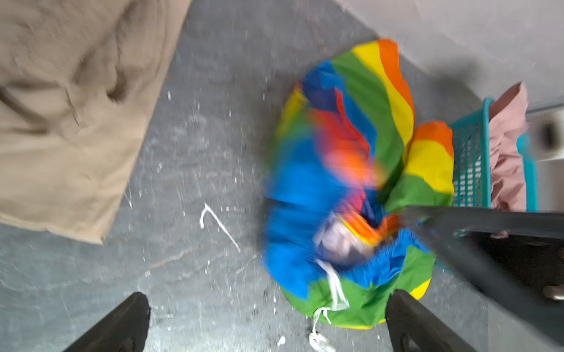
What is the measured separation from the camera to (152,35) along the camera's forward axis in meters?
0.248

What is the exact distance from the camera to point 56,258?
0.208 meters

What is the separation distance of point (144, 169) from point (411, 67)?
1.858 ft

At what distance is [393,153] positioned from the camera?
1.448ft

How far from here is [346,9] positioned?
44.6cm

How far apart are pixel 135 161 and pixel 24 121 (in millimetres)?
86

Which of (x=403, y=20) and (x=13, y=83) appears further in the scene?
(x=403, y=20)

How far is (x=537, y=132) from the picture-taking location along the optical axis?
19.6cm

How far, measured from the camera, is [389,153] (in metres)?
0.438

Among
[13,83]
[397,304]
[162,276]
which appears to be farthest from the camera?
[162,276]

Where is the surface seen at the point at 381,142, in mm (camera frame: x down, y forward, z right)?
(-54, 425, 167)

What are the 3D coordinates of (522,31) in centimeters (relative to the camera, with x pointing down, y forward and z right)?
(-25.3, 47.6, 44.8)

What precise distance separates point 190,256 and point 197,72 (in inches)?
7.93

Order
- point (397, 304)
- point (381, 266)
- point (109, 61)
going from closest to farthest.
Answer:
1. point (397, 304)
2. point (109, 61)
3. point (381, 266)

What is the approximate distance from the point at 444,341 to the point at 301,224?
8.14 inches

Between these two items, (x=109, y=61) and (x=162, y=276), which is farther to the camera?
(x=162, y=276)

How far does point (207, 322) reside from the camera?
10.78 inches

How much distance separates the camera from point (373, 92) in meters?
0.426

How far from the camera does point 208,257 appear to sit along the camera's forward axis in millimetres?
280

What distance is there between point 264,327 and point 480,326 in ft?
1.982

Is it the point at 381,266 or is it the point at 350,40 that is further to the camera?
the point at 350,40

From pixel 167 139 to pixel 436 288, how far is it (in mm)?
578

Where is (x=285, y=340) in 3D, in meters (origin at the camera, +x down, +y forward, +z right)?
(0.202, 0.326, 0.004)
